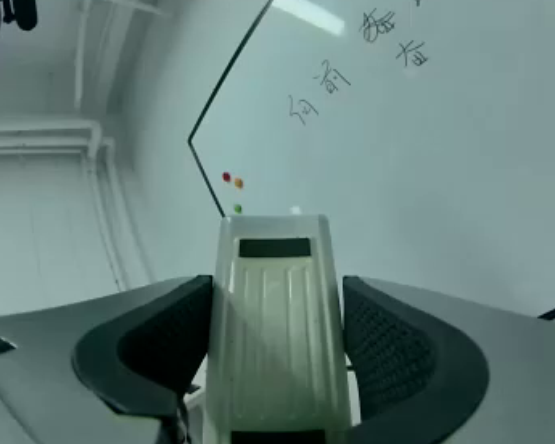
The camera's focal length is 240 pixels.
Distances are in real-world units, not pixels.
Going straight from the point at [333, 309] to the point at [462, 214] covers 365 mm.
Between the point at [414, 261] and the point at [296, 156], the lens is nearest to the point at [414, 261].
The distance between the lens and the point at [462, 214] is 345 mm.
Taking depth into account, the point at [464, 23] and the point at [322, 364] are 460 mm apart.
